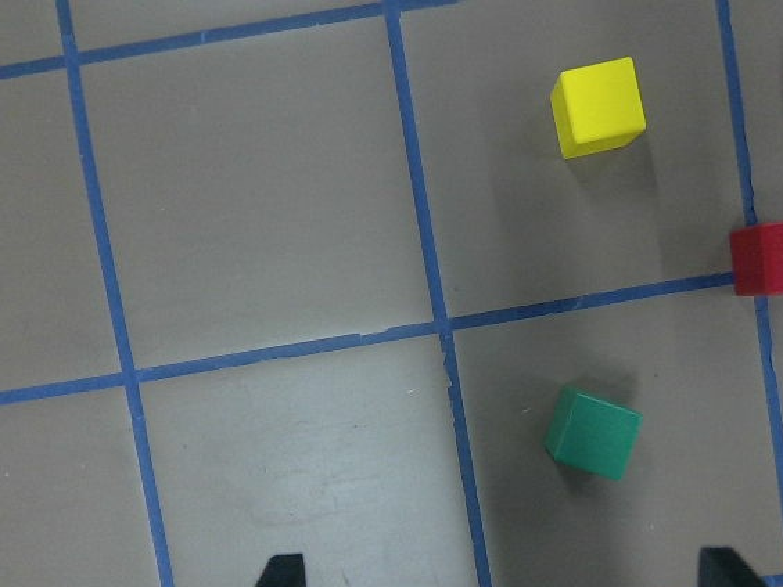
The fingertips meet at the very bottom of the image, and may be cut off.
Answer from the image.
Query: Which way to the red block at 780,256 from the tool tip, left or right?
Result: Pretty sure it's right.
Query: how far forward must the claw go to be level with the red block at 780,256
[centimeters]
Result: 29.0 centimeters.
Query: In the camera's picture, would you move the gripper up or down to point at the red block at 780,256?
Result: Up from the camera's view.
